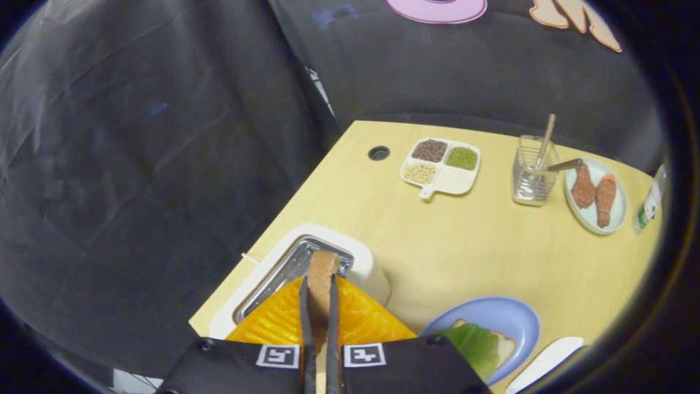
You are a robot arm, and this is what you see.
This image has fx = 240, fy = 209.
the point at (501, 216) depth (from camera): 370 millimetres
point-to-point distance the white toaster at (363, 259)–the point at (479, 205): 292 millimetres
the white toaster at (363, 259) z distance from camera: 222 millimetres
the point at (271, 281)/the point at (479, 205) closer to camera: The point at (271, 281)
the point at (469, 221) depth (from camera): 386 millimetres
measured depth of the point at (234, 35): 453 millimetres
